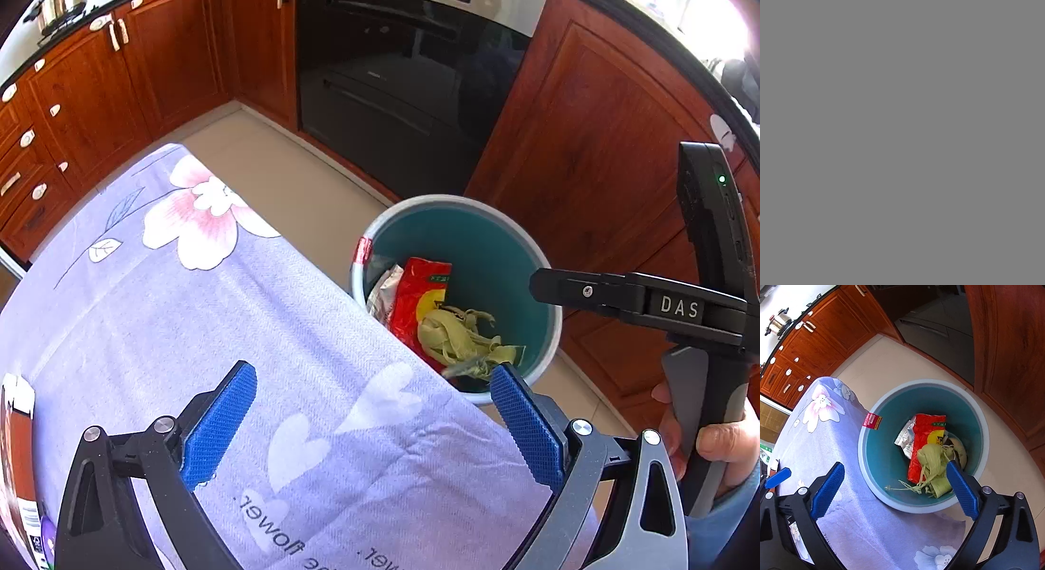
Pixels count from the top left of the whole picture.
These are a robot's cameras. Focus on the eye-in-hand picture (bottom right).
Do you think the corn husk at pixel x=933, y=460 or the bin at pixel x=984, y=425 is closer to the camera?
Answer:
I'd say the bin.
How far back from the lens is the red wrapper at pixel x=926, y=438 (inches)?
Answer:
I'd estimate 13.5 inches.
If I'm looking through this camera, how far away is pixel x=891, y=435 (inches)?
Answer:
Around 13.3 inches.
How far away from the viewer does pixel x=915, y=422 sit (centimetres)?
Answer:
Close to 33.7 centimetres.
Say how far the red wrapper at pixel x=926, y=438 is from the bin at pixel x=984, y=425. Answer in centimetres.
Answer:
They're about 18.2 centimetres apart.
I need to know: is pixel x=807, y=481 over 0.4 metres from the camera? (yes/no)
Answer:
no
